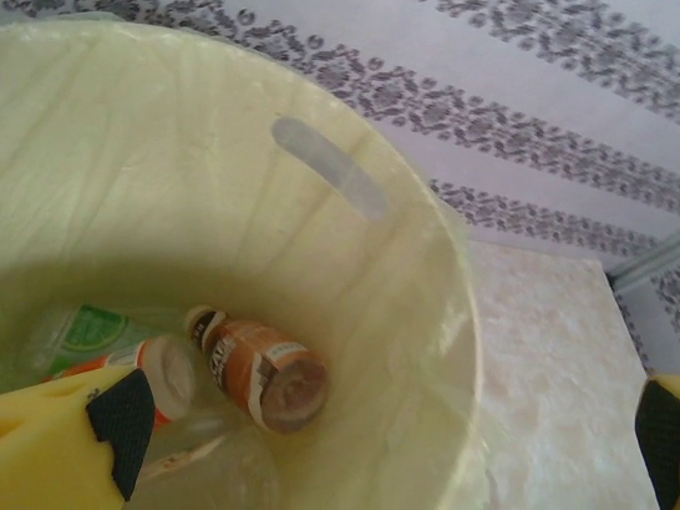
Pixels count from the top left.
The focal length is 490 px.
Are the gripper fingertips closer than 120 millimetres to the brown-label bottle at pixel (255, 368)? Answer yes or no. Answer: no
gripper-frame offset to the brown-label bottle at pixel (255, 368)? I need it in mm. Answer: left by 93 millimetres / down by 167 millimetres / forward by 183 millimetres
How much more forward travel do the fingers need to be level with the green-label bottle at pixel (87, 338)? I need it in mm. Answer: 215 millimetres
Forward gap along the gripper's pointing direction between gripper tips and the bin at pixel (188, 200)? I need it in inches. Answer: 9.6 inches
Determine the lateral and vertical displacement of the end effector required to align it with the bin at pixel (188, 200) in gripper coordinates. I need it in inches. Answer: left by 5.7 inches / down by 2.7 inches
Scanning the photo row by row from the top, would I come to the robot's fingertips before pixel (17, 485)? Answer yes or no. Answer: yes
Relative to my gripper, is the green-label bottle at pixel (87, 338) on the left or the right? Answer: left
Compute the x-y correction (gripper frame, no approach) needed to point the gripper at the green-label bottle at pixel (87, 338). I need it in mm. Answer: left by 229 millimetres / down by 169 millimetres
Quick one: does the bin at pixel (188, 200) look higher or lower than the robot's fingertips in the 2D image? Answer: higher
